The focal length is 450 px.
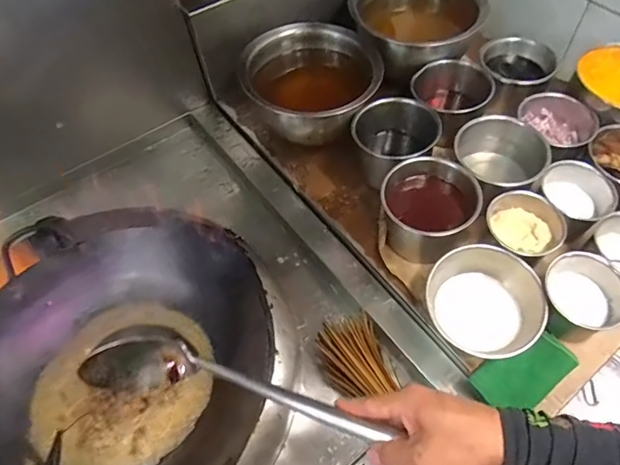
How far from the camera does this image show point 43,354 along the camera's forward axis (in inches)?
27.50

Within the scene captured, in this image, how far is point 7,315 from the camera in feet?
2.263

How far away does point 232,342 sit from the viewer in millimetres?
729

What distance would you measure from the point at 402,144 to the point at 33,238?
25.58 inches

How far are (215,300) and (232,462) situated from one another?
0.261 m

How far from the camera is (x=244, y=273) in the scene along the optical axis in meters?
0.721

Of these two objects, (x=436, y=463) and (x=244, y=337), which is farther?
(x=244, y=337)

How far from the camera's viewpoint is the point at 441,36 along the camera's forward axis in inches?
46.35

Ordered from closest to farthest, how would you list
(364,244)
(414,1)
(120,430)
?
(120,430) < (364,244) < (414,1)

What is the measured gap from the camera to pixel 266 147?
917 mm

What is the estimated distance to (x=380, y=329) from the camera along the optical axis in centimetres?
72.0

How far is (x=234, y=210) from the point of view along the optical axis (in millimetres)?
951

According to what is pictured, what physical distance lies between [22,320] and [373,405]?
1.834ft

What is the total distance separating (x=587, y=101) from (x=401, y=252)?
43.5 cm

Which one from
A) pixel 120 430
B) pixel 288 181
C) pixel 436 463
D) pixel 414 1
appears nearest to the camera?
pixel 436 463

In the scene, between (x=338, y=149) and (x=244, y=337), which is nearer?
(x=244, y=337)

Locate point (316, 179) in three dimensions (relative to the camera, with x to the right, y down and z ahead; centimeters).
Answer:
(1.4, -10.4, 88.1)

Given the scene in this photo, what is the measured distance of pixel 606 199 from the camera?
0.718m

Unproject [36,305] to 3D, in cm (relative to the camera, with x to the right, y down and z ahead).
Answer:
(-41.5, 11.2, 71.1)

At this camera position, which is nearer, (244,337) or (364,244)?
(244,337)

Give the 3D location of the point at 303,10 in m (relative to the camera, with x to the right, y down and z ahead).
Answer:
(-0.012, -0.477, 0.963)

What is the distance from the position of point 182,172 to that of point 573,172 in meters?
0.805

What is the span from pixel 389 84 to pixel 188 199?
1.707 ft
